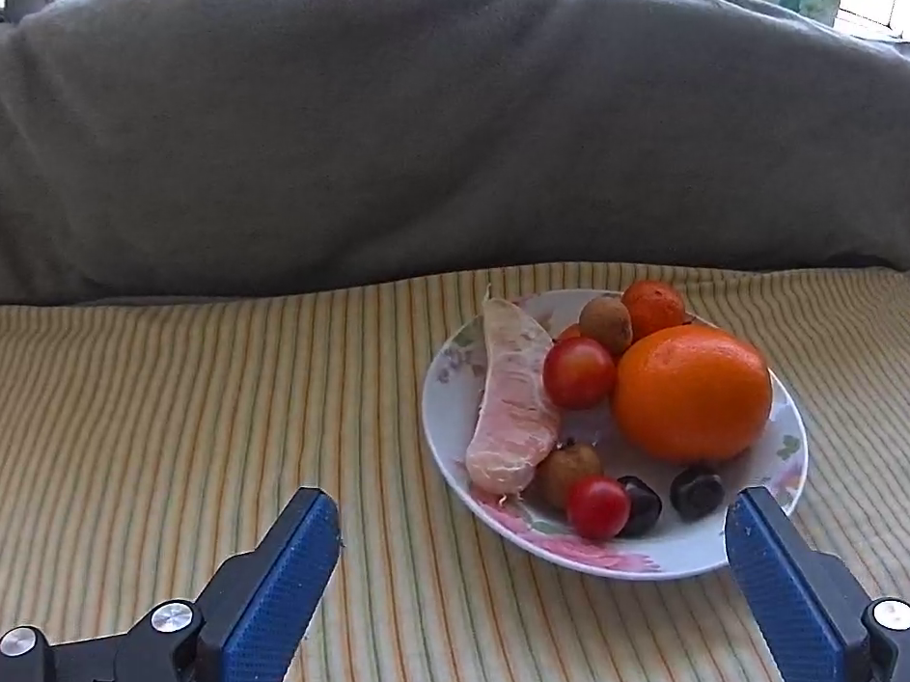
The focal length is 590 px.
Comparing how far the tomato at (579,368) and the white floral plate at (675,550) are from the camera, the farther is the tomato.
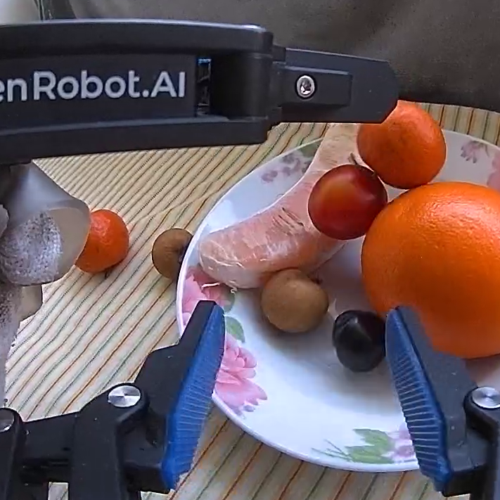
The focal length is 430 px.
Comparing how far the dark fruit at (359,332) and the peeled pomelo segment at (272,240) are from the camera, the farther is the peeled pomelo segment.
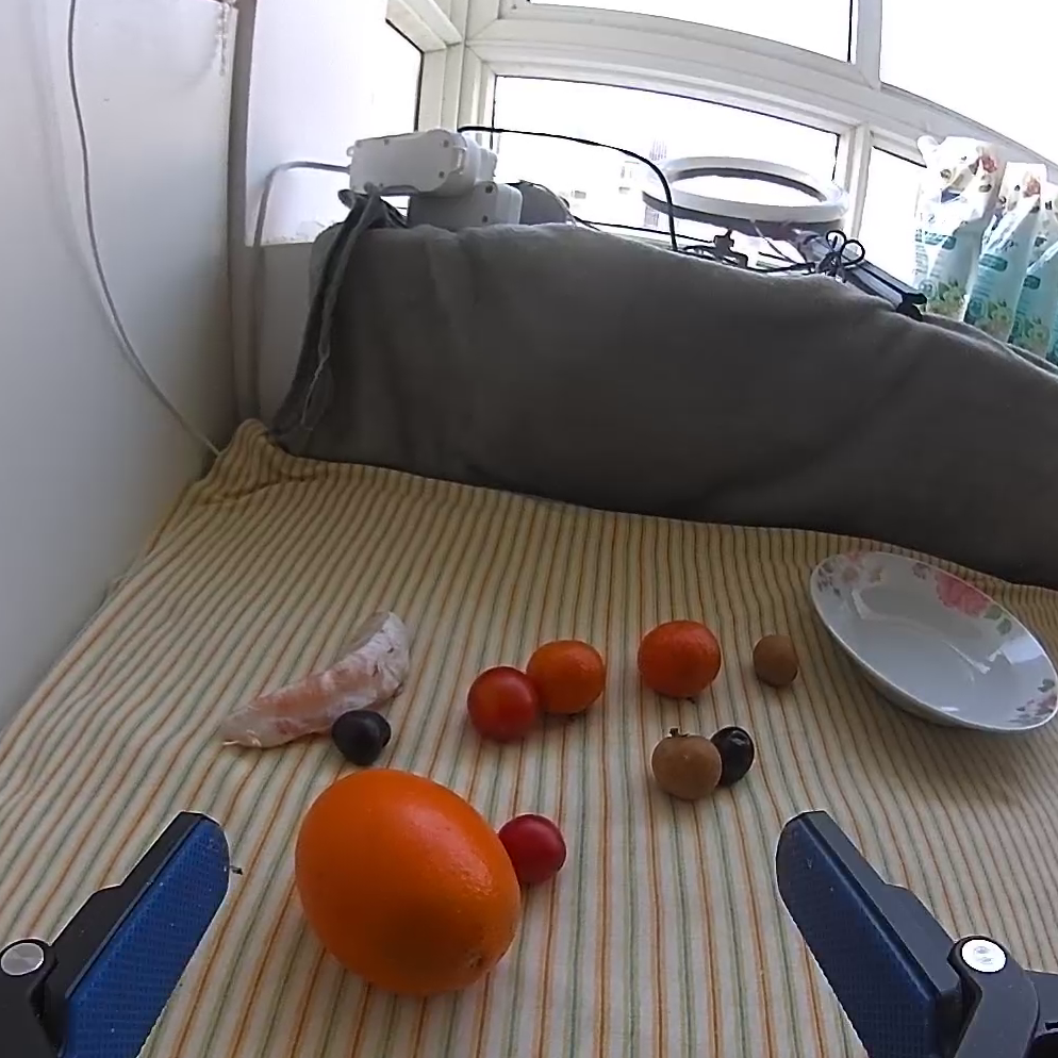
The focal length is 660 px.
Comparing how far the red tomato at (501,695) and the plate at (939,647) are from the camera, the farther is the plate.
